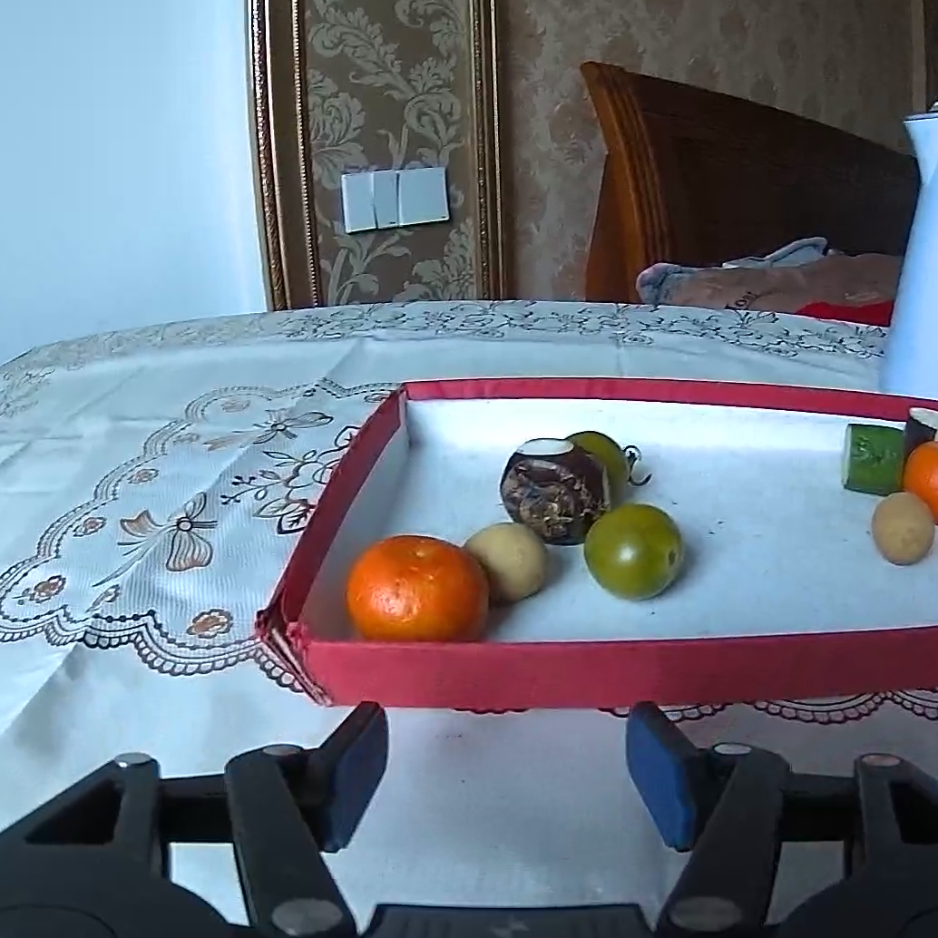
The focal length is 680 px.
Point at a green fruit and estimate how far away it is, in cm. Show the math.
Pixel: (634, 552)
Edges: (590, 574), (679, 530)
Size in the image = sqrt((679 - 590)^2 + (574 - 530)^2) = 99 px
Actual size: about 3.5 cm
Distance = focal length * actual size / size in the image = 680 * 3.5 / 99 = 24.0 cm
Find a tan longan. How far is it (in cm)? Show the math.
Pixel: (509, 561)
Edges: (491, 525), (533, 594)
Size in the image = sqrt((533 - 491)^2 + (594 - 525)^2) = 81 px
Actual size: about 2.8 cm
Distance = focal length * actual size / size in the image = 680 * 2.8 / 81 = 23.5 cm
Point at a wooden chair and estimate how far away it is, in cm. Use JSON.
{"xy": [698, 178], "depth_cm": 120.6}
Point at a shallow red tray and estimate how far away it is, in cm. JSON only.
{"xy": [698, 663], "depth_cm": 18.7}
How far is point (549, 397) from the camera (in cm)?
34.2
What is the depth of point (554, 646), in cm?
18.1
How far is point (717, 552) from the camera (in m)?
0.27
